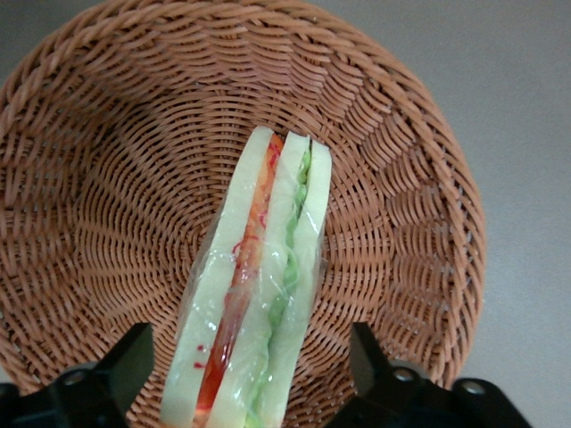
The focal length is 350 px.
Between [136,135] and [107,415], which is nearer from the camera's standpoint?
[107,415]

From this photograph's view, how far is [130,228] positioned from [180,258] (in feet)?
0.131

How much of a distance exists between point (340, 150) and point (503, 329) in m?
0.167

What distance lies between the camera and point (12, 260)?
21.2 centimetres

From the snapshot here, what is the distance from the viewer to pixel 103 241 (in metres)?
0.241

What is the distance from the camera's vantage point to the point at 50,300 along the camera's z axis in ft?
0.759

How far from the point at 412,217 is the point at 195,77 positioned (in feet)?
0.498

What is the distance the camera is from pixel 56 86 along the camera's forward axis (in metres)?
0.180

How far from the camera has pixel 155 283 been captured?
0.246 metres

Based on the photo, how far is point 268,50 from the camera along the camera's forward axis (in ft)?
0.601

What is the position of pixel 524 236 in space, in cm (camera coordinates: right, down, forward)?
(15.5, 1.2, 22.6)

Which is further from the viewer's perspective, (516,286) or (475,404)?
(516,286)

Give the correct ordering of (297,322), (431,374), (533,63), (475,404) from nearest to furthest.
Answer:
1. (475,404)
2. (297,322)
3. (431,374)
4. (533,63)

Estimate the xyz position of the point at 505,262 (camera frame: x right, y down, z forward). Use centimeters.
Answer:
(14.5, 2.9, 23.0)

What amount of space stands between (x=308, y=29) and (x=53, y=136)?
0.157m

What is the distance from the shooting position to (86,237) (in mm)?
239

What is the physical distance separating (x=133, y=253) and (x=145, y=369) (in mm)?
111

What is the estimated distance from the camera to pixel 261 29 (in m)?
0.172

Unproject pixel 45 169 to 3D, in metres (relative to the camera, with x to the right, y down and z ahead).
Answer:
(-0.148, -0.030, 0.209)

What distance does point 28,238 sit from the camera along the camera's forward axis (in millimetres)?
218

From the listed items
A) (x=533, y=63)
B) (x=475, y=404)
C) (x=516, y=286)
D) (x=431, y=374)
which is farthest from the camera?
(x=516, y=286)

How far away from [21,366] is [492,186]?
1.045 feet

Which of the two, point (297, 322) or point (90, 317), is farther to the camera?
point (90, 317)
